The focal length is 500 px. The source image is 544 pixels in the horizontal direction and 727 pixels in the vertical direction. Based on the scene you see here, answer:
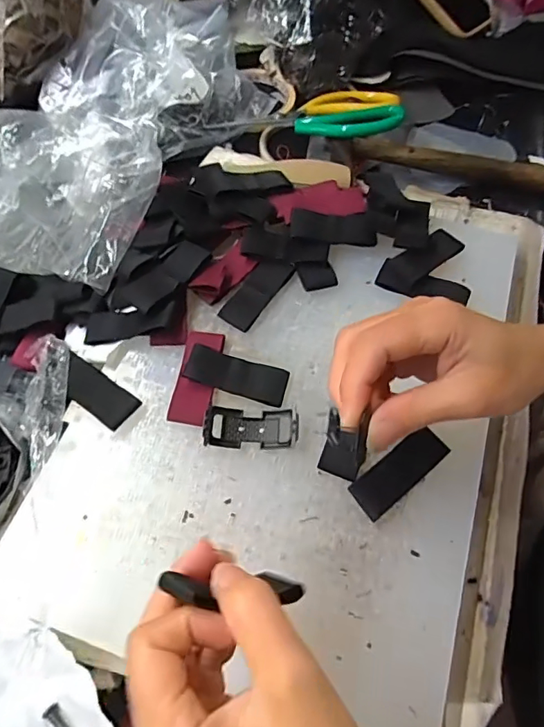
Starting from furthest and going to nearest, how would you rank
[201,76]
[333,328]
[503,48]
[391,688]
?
[503,48], [201,76], [333,328], [391,688]

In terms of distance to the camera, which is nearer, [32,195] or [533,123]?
[32,195]

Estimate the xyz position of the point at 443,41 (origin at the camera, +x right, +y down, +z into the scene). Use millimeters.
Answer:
(186, -349, 513)

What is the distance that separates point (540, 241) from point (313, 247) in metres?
0.214

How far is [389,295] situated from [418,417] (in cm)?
15.9

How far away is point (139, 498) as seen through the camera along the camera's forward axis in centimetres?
31.5

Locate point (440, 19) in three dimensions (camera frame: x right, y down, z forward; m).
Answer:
(0.192, -0.391, 0.538)

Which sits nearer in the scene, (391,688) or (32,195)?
(391,688)

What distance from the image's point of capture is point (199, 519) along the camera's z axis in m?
0.307

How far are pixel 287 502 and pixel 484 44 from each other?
0.558 m

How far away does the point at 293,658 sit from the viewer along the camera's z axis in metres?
0.184

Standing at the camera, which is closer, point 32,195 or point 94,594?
point 94,594

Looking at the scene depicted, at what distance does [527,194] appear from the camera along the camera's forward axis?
18.45 inches

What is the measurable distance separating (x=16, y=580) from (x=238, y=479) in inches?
5.22

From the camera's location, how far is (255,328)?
1.198 feet

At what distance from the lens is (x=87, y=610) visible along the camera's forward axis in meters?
0.288

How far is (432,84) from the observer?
52.7cm

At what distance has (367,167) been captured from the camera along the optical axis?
0.476m

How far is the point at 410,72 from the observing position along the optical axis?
517mm

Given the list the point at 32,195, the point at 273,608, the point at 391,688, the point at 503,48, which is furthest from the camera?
the point at 503,48

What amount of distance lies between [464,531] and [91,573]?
217 millimetres

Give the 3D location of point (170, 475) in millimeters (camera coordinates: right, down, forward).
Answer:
(-62, 68, 320)

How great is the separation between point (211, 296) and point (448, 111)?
0.379m
